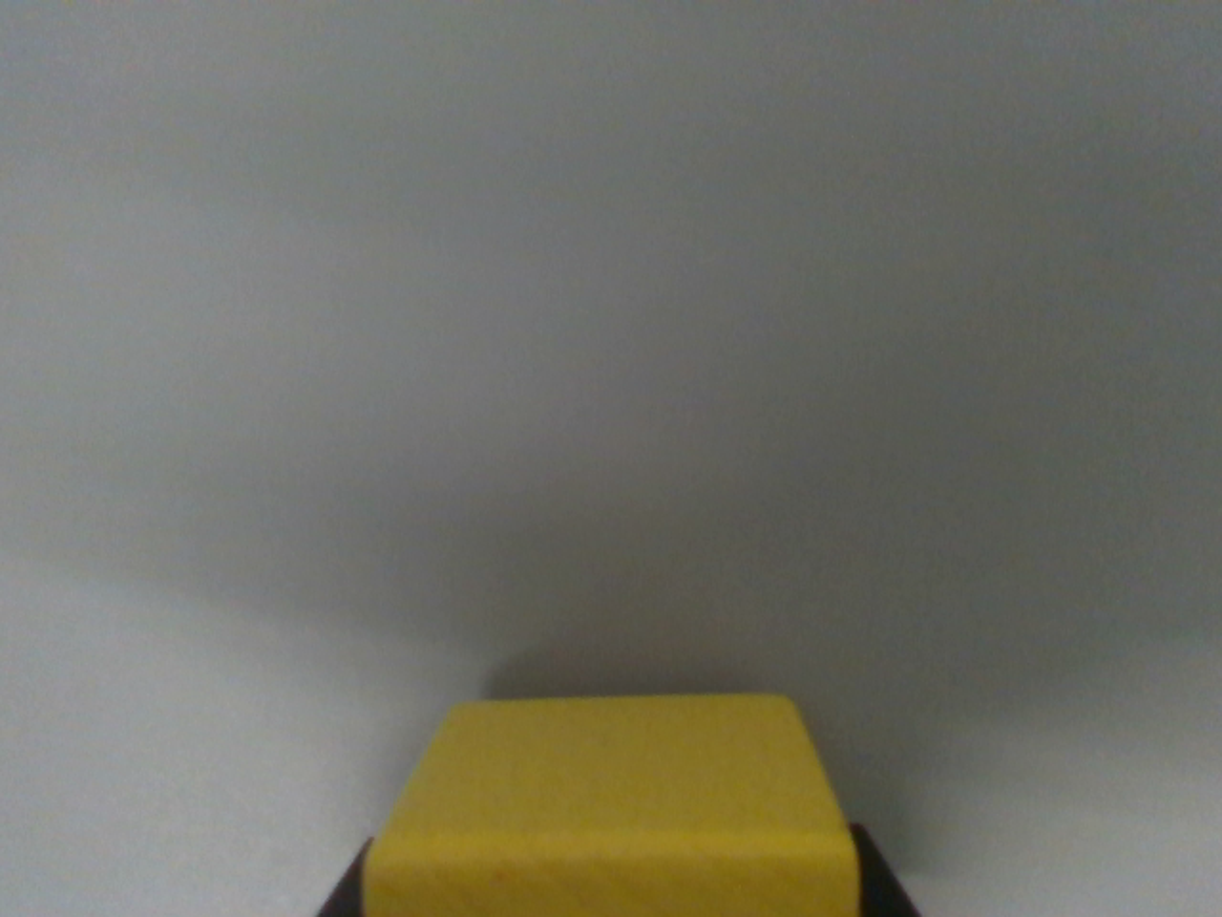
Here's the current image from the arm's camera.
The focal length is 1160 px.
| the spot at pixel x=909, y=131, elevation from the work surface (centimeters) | 0.0 |
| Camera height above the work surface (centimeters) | 14.1 |
